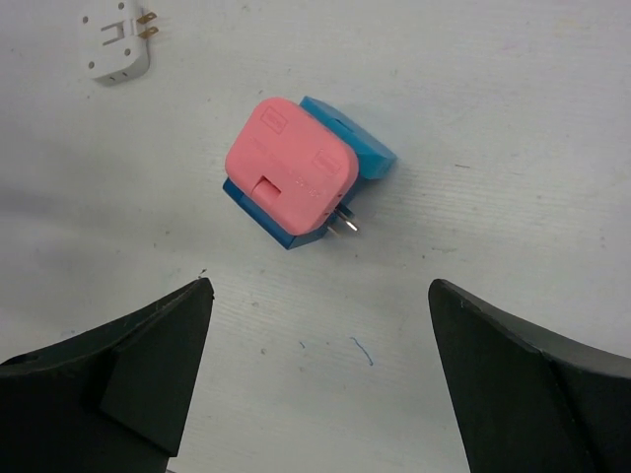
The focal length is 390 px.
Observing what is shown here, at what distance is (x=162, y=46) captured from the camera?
31.8 centimetres

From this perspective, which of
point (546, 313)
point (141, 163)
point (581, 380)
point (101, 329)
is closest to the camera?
point (581, 380)

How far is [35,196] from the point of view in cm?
34.7

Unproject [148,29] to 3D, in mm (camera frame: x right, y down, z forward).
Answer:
(-145, -178, 318)

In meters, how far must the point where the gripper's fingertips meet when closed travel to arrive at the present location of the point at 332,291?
0.131

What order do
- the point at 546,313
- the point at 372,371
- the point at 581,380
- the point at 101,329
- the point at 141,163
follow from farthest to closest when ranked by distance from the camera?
the point at 141,163
the point at 372,371
the point at 546,313
the point at 101,329
the point at 581,380

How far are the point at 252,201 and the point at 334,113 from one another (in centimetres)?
7.8

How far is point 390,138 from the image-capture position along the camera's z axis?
0.271 metres

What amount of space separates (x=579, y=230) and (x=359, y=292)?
146mm

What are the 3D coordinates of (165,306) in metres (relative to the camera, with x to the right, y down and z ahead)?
(-0.046, 0.019, 0.111)

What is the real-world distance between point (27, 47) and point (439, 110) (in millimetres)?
373

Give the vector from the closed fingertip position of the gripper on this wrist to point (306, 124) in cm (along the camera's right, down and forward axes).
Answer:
(-0.7, -7.8, 4.7)

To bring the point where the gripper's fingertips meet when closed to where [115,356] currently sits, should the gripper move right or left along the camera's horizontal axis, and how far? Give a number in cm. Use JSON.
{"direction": "left", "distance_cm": 4.3}

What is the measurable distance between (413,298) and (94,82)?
1.060 feet

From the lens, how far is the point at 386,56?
10.74 inches

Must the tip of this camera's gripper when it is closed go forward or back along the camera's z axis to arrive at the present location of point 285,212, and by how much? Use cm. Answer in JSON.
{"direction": "forward", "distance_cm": 5.6}

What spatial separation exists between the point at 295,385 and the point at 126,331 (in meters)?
0.211

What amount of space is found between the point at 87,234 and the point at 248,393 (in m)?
0.195

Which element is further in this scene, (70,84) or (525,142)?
(70,84)

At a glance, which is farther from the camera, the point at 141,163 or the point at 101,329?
the point at 141,163

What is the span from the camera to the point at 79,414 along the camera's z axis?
0.230 ft

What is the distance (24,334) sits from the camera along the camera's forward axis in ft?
1.136

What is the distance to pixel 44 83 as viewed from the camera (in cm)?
34.7

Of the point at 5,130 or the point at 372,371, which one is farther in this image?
the point at 5,130

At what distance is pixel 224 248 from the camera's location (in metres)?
0.300

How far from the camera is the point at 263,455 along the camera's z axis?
0.948 feet

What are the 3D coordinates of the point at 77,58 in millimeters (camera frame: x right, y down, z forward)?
(-218, -163, 339)
